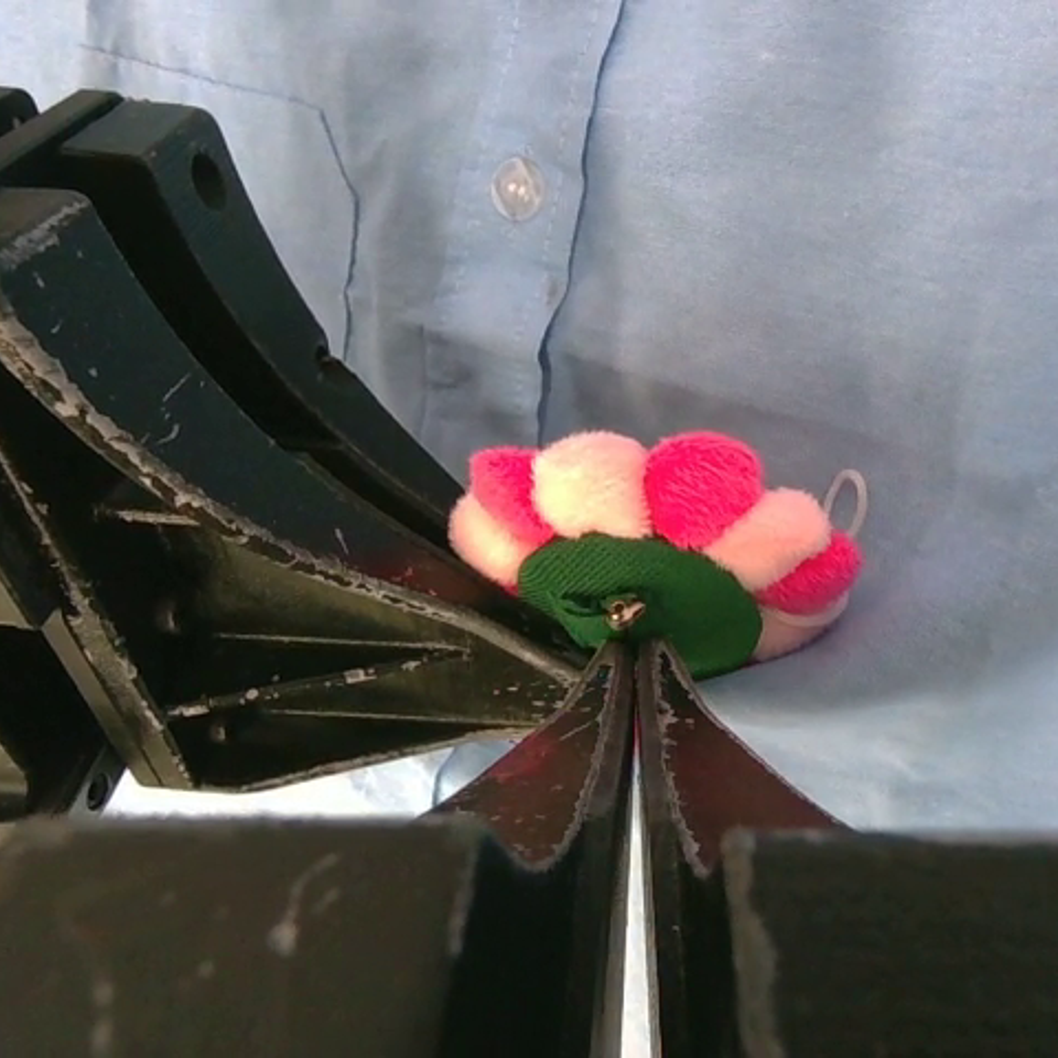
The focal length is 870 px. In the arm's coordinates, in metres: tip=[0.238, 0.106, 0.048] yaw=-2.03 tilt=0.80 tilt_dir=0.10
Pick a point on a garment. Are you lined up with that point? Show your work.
Garment: pixel (1019, 258)
Where the gripper would land, going straight down: (711, 607)
Error right in the image ≈ 0.052 m
Error up in the image ≈ 0.066 m
Image right, in the arm's axes = (cos(yaw), sin(yaw)) = (cos(-2.03), sin(-2.03)) = (-0.443, -0.896)
Image up, in the arm's axes = (-sin(yaw), cos(yaw)) = (0.896, -0.443)
Move = error right · image right + error up · image up = 0.052 · (-0.443, -0.896) + 0.066 · (0.896, -0.443) = (0.036, -0.076) m
New position = tip + move = (0.238, 0.106) + (0.036, -0.076) = (0.274, 0.030) m
Length of the move = √(0.036² + (-0.076)²) = 0.084 m
Lined up (within 0.02 m)? 0.084 ≥ 0.02, so no
